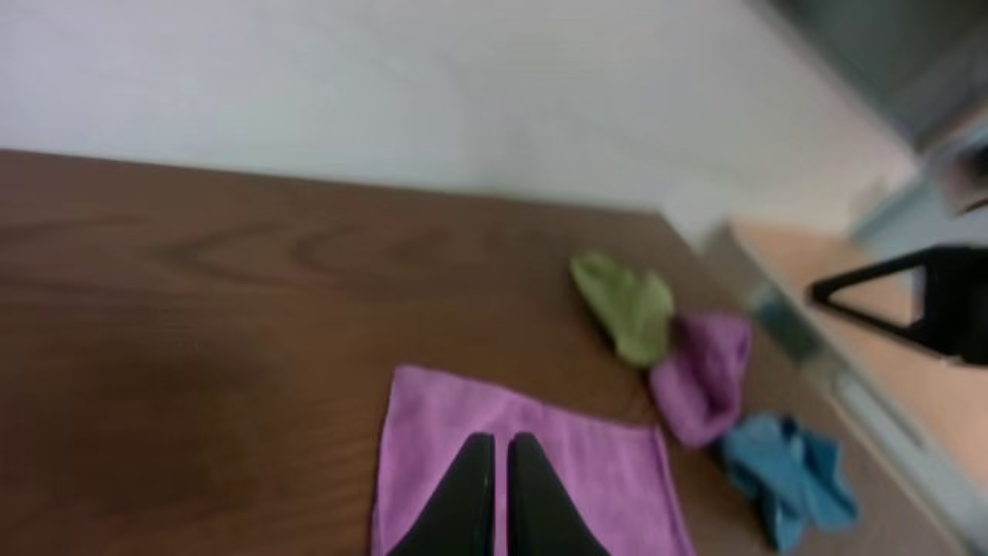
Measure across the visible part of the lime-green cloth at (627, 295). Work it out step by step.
True span: about 15.4 cm
Endpoints: (603, 254), (663, 355)
Span in pixels = sqrt((663 - 603)^2 + (355 - 254)^2) = 117 px
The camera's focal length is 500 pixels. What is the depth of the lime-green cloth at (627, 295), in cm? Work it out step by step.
Depth = focal length * true span / span in pixels = 500 * 15.4 / 117 = 65.8 cm
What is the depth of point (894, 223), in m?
1.581
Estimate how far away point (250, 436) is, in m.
0.309
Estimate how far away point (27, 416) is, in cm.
25.7
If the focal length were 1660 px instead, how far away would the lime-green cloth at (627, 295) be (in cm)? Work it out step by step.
Depth = focal length * true span / span in pixels = 1660 * 15.4 / 117 = 218.5 cm
